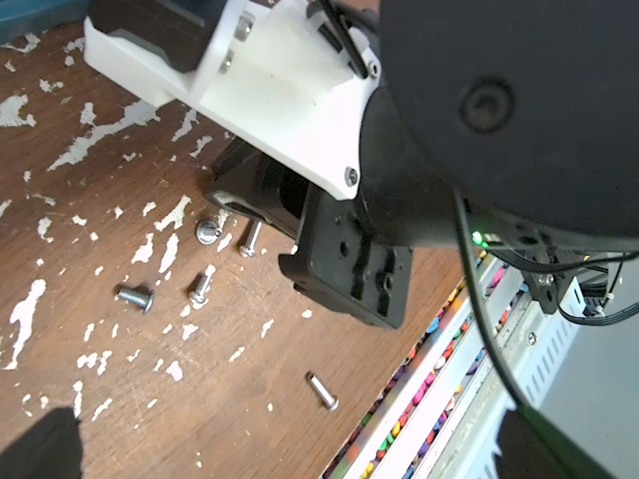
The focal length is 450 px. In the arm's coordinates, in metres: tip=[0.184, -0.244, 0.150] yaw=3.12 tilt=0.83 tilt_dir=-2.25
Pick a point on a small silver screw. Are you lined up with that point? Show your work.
Small silver screw: pixel (130, 295)
Spot straight below the gripper: (122, 334)
Gap right in the image ≈ 0.001 m
Gap up in the image ≈ 0.017 m
Image right, in the arm's axes = (cos(yaw), sin(yaw)) = (cos(3.12), sin(3.12)) = (-1.000, 0.022)
Image up, in the arm's axes = (-sin(yaw), cos(yaw)) = (-0.022, -1.000)
Move = gap right × image right + gap up × image up = 0.001 × (-1.000, 0.022) + 0.017 × (-0.022, -1.000) = (-0.001, -0.017) m
New position = tip + move = (0.184, -0.244) + (-0.001, -0.017) = (0.183, -0.261) m
Length of the move = √((-0.001)² + (-0.017)²) = 0.017 m
Lined up (within 0.02 m)? 0.017 < 0.02, so yes
